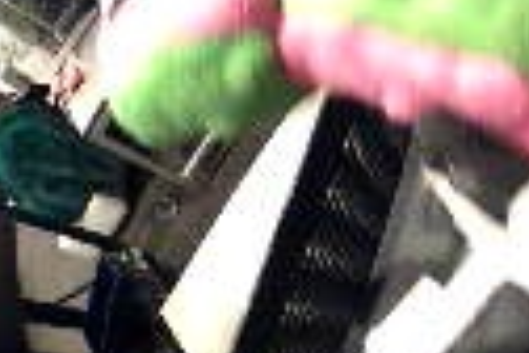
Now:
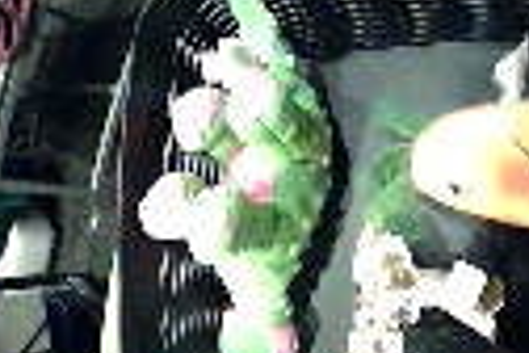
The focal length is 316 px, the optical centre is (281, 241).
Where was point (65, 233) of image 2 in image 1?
[137, 212]
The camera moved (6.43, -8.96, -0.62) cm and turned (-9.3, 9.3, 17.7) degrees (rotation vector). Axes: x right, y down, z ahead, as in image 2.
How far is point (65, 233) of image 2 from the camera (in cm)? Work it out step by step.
Same point in image 1: (137, 212)
Lens distortion: too large to triangulate
Depth ≈ 165.4 cm
